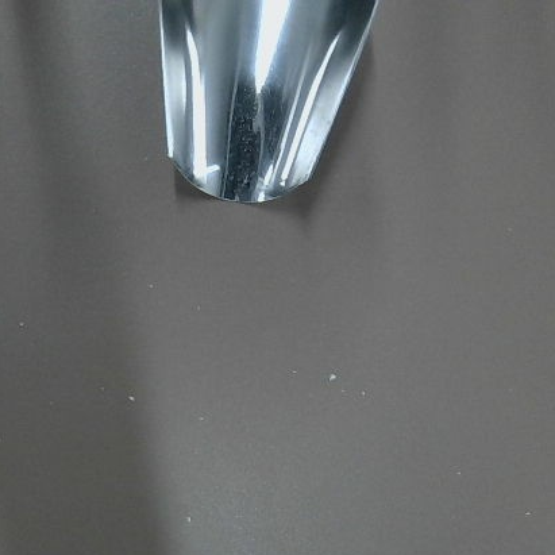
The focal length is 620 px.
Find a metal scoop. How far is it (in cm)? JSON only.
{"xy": [258, 70], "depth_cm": 28.7}
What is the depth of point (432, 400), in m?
0.320
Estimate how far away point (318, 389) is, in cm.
32.2
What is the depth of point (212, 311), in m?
0.321
